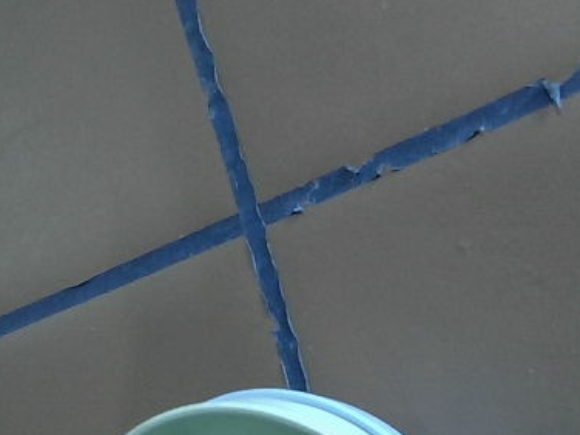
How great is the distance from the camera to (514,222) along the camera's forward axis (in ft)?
0.841

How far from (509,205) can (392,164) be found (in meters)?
0.048

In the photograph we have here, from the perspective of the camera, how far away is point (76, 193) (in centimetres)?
34.9

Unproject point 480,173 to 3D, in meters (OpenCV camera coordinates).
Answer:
(0.070, -0.016, 0.264)

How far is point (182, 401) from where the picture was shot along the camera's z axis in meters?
0.312

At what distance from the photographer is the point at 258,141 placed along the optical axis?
30.7 centimetres

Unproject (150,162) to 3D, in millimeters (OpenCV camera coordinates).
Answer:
(-64, -25, 331)

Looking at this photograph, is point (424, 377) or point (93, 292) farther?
point (93, 292)

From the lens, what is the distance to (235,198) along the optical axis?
0.309 meters

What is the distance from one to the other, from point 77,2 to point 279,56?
0.119m

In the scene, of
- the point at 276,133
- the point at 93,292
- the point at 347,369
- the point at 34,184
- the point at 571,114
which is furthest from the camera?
the point at 34,184

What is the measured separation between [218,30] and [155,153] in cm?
6.2

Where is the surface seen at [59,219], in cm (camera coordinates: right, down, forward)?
(-11.3, 0.1, 35.2)

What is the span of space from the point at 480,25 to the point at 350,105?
0.187 ft

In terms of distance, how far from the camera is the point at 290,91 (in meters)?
0.302

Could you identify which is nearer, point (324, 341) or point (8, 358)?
point (324, 341)

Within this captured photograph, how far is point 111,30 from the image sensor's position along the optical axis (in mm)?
348

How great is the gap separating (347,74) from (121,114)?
11.5 cm

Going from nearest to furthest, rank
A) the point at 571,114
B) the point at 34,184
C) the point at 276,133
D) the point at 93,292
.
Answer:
1. the point at 571,114
2. the point at 276,133
3. the point at 93,292
4. the point at 34,184

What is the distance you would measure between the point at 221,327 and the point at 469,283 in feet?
0.356

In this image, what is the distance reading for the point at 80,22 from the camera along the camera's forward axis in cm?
35.8

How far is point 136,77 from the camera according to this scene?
339mm

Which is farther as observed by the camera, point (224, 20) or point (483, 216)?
point (224, 20)
